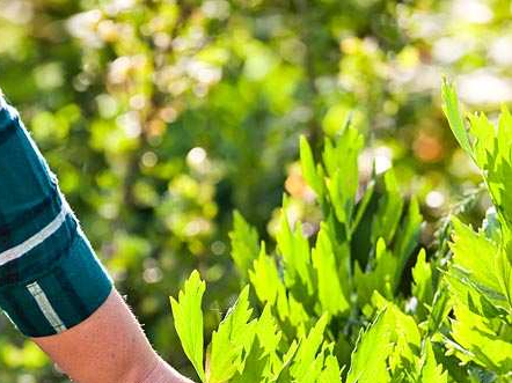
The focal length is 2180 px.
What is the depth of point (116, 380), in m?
1.959
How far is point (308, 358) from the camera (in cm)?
181.9
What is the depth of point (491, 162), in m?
1.874
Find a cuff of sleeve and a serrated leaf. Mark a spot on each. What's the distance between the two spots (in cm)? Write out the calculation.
Cuff of sleeve: at (57, 293), depth ≈ 195.5 cm
Serrated leaf: at (191, 321), depth ≈ 183.3 cm
Difference in the image plane ≈ 12.6 cm
Depth difference = 195.5 − 183.3 = 12.2 cm
Total distance = √(difference in the image plane² + depth difference²) = √(12.6² + 12.2²) = 17.5 cm
